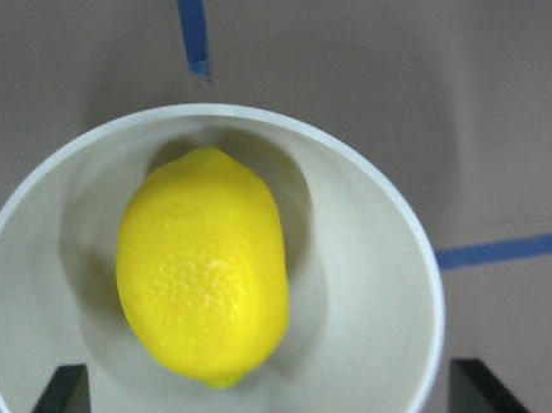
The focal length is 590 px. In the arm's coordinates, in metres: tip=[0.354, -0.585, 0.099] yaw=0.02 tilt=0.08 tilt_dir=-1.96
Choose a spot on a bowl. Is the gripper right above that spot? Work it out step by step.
Bowl: pixel (341, 390)
Going straight down, the gripper lands at: (260, 310)
Gap right in the image ~ 0.032 m
Gap up in the image ~ -0.044 m
Image right, in the arm's axes = (cos(yaw), sin(yaw)) = (cos(0.02), sin(0.02)) = (1.000, 0.020)
Image up, in the arm's axes = (-sin(yaw), cos(yaw)) = (-0.020, 1.000)
Move = gap right * image right + gap up * image up = 0.032 * (1.000, 0.020) + (-0.044) * (-0.020, 1.000) = (0.033, -0.043) m
New position = tip + move = (0.354, -0.585) + (0.033, -0.043) = (0.387, -0.628) m
Distance to move = sqrt(0.033**2 + (-0.043)**2) = 0.054 m
Lined up (within 0.02 m)? 0.054 >= 0.02, so no
